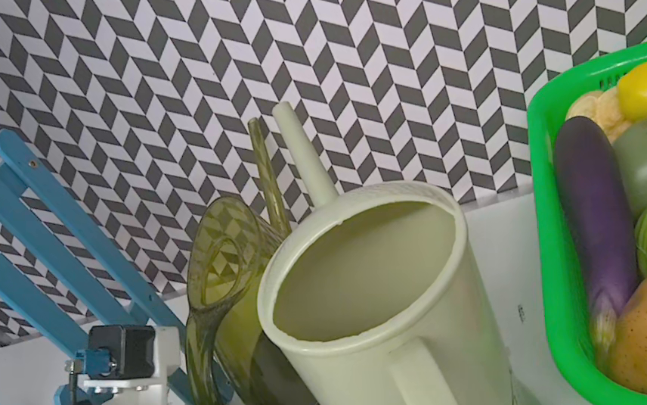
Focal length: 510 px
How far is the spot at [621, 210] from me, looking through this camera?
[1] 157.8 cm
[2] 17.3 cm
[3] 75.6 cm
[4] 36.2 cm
[4]
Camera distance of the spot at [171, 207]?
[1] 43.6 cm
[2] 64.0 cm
[2]
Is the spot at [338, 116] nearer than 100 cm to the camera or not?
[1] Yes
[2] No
[1]
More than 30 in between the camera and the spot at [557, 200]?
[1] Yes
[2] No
[2]
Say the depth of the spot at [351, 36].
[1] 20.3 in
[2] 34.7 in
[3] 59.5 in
[1]
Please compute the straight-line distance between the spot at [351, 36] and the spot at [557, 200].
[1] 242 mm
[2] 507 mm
[1]
